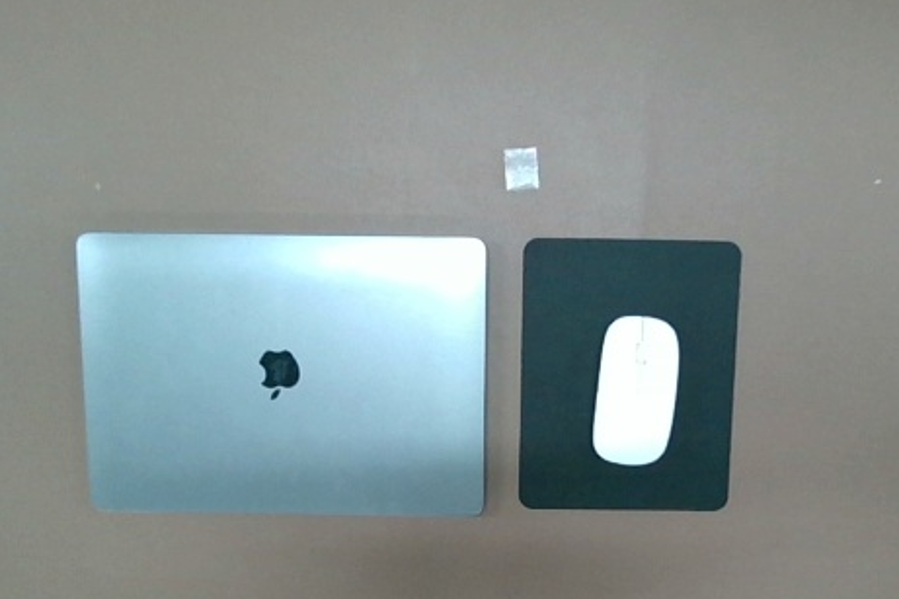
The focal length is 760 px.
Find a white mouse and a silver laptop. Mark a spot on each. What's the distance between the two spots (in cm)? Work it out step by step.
White mouse: pixel (636, 393), depth ≈ 57.8 cm
Silver laptop: pixel (272, 373), depth ≈ 56.9 cm
Offset across the image ≈ 27.6 cm
Depth offset = 57.8 − 56.9 = 0.9 cm
Distance = √(offset across the image² + depth offset²) = √(27.6² + 0.9²) = 27.6 cm
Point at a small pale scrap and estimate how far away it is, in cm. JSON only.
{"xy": [519, 159], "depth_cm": 55.5}
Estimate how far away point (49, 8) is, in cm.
54.0
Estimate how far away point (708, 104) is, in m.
0.550
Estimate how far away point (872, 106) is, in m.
0.550
